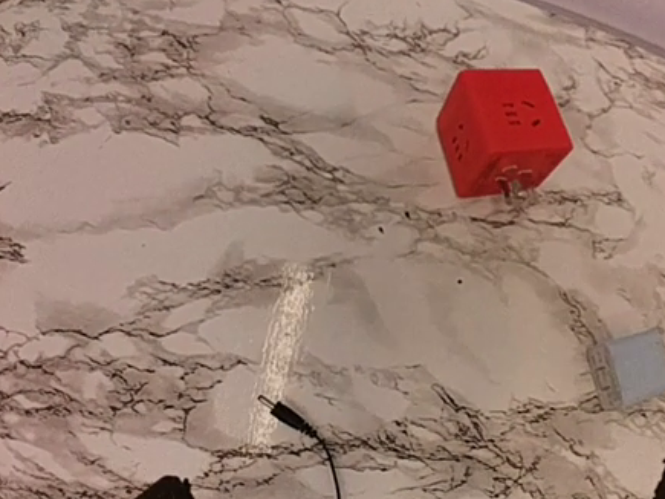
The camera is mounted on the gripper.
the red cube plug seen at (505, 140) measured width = 79 mm
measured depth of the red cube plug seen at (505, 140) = 289 mm
